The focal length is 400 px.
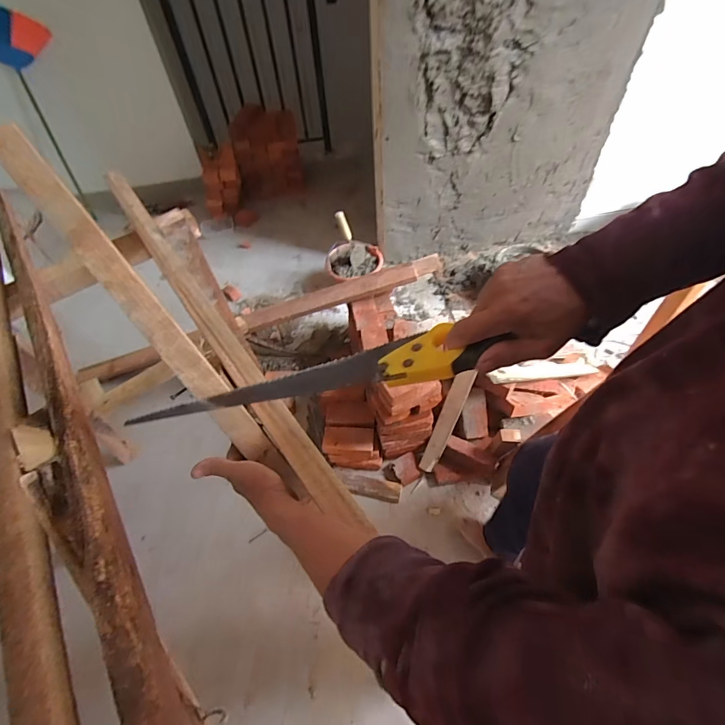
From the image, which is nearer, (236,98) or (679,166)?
(679,166)

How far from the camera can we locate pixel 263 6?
1685 mm

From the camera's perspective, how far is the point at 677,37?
136.4 cm

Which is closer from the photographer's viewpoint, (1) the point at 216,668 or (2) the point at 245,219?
(1) the point at 216,668

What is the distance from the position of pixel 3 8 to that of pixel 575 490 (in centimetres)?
236.0

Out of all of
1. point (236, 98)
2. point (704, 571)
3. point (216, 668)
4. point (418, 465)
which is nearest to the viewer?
point (704, 571)

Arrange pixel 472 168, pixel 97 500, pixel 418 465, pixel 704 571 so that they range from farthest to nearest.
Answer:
pixel 472 168 > pixel 418 465 > pixel 97 500 > pixel 704 571

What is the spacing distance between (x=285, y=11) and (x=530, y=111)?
1.163 meters

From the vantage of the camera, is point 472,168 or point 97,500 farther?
point 472,168

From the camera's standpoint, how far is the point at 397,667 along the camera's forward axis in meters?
0.245

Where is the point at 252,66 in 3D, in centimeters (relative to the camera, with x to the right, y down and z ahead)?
(-52.3, -140.2, 190.1)

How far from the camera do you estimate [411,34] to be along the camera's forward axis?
118.1cm

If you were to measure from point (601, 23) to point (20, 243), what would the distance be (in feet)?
5.608

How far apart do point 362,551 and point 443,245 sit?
1703 millimetres

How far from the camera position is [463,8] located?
1.161 metres

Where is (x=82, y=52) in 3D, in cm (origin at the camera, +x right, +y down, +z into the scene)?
(-119.7, -132.6, 171.7)

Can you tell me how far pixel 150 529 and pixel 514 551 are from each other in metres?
1.055

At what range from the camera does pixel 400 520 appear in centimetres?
129.6

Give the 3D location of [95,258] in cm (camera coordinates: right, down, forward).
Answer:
(-29.7, -11.5, 44.6)

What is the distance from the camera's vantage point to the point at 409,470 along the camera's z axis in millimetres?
1263

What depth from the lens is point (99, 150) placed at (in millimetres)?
2023

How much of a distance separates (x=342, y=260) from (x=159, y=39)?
1207mm

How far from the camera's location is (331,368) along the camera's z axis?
1.380ft
